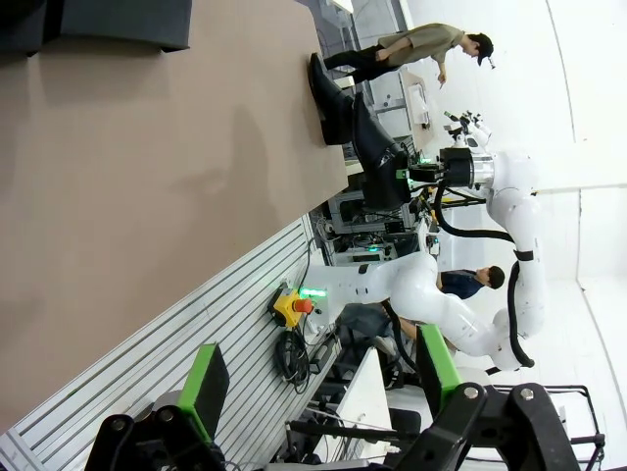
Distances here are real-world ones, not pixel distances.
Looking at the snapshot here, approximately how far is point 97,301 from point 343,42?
394.6 cm

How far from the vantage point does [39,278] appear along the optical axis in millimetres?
312

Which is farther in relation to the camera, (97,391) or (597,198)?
(597,198)

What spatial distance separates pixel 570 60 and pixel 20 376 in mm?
4260

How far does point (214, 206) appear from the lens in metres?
0.587

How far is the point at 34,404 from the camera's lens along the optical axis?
278mm

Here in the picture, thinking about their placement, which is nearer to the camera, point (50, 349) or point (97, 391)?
point (50, 349)

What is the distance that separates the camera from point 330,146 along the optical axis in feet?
3.379

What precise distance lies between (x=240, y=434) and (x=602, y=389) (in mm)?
3244

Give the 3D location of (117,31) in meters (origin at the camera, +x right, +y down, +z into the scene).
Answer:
(-0.240, -0.255, 0.333)

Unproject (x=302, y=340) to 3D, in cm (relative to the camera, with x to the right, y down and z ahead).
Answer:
(-3.4, 28.5, 100.9)

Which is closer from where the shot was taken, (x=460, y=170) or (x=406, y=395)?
(x=460, y=170)

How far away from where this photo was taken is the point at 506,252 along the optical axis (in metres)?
3.566

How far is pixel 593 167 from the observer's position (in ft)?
9.464

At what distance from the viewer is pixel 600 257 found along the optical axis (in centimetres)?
330.8

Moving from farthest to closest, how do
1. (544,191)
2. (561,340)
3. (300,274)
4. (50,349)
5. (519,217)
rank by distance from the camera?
(544,191) > (561,340) > (300,274) > (519,217) > (50,349)

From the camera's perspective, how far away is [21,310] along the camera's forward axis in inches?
11.27

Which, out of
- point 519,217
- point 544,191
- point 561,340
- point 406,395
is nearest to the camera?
point 519,217

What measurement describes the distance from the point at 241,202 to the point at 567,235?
162.86 inches

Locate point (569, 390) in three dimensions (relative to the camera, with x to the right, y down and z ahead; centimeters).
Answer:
(224.7, 130.3, 236.0)

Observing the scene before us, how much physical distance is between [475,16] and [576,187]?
2075 mm

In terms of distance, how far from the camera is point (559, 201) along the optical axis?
3321 millimetres

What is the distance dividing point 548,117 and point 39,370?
405.1cm
